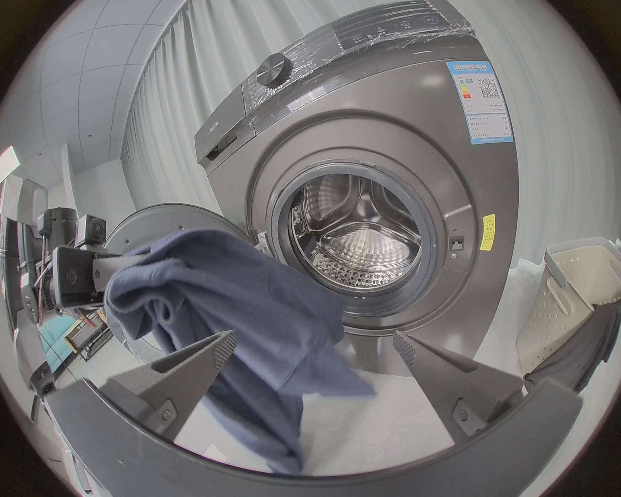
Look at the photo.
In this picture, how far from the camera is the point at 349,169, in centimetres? about 23.0 centimetres
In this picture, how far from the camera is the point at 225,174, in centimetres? about 34.3 centimetres
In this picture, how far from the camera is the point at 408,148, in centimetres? about 18.1 centimetres
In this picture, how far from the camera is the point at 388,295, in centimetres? about 33.9 centimetres
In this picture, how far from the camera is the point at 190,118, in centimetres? about 90.4 centimetres
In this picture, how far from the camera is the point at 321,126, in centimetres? about 21.6 centimetres
